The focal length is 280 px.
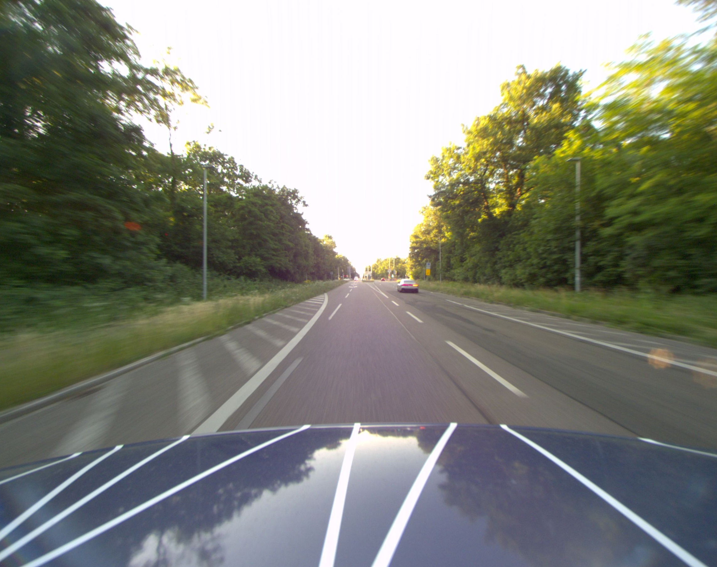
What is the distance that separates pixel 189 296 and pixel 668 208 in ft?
78.9

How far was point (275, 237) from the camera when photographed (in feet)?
116

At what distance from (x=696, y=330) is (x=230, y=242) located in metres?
31.3

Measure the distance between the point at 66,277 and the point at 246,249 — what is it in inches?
706

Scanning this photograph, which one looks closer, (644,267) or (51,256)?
(51,256)

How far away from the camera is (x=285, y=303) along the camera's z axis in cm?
1646

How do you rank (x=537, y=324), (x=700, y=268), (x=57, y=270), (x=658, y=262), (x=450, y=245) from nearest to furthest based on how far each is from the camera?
1. (x=537, y=324)
2. (x=57, y=270)
3. (x=700, y=268)
4. (x=658, y=262)
5. (x=450, y=245)

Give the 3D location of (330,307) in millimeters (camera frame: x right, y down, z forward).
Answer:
(-1656, 1384, 16567)

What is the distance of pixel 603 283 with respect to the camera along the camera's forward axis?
1730 cm

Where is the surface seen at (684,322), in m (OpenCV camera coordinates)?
(8.80, 1.05, 7.73)

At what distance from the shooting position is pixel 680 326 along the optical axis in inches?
305

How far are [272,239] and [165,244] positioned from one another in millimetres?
13626

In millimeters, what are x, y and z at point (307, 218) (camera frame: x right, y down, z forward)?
(-8059, -10105, 44317)

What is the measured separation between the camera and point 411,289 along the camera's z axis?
89.8 feet

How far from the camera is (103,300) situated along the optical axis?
40.6 ft

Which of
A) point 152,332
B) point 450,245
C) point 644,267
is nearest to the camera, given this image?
point 152,332

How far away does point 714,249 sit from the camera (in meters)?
11.9

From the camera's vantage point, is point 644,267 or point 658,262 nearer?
point 658,262

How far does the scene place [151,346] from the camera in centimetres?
635

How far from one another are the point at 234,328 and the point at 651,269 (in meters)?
19.1

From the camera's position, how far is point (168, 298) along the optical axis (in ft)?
49.7

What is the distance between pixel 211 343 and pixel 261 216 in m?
24.4

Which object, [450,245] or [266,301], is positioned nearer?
[266,301]
